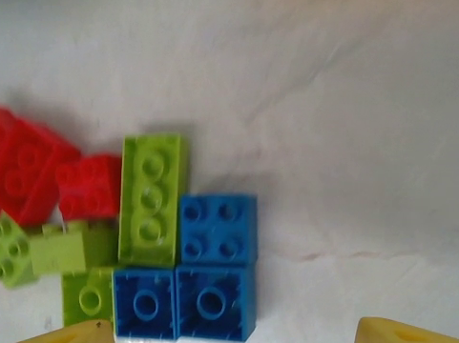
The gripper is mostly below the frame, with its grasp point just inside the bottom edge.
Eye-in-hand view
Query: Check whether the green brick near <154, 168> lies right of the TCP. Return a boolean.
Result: false
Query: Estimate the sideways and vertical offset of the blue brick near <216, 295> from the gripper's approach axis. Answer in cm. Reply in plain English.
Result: The alignment correction needed for the blue brick near <216, 295> in gripper coordinates is 0.7 cm to the left and 4.2 cm down.
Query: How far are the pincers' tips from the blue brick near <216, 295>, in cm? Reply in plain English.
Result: The separation between the fingertips and the blue brick near <216, 295> measures 7.7 cm.
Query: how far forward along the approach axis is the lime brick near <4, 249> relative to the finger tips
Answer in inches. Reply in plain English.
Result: The axial distance from the jaws to the lime brick near <4, 249> is 4.0 in.
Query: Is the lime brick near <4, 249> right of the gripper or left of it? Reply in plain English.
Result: For alignment with the lime brick near <4, 249>, the direction of travel is left.
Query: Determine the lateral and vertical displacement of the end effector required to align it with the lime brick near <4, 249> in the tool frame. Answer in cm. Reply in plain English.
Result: To center the lime brick near <4, 249> on the tool axis, the gripper moves 12.5 cm to the left and 4.3 cm down.
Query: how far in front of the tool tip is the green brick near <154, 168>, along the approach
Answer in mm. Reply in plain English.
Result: The forward offset of the green brick near <154, 168> from the gripper's fingertips along the gripper's axis is 107 mm.
